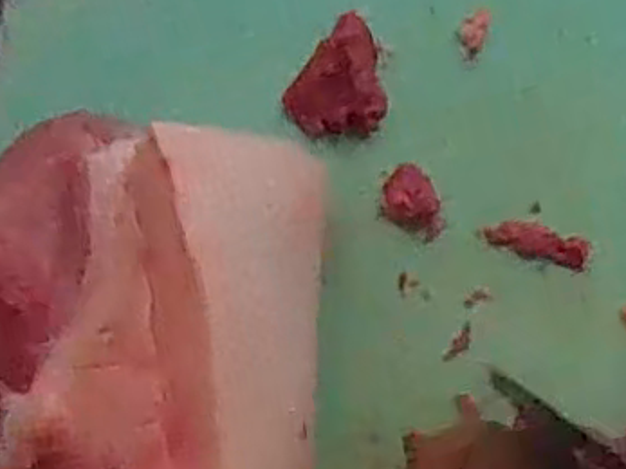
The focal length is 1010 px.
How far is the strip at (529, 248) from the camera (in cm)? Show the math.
Edges: (482, 229), (589, 259)
Real size ≈ 3.9 cm
Apparent size = √((589 − 482)² + (259 − 229)²) = 111 px
Depth = focal length × real size ÷ apparent size = 1010 × 3.9 ÷ 111 = 35.5 cm
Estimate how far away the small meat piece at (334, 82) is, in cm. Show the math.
Edges: (348, 11), (348, 138)
Real size ≈ 4.4 cm
Apparent size = 138 − 11 = 127 px
Depth = focal length × real size ÷ apparent size = 1010 × 4.4 ÷ 127 = 35.0 cm
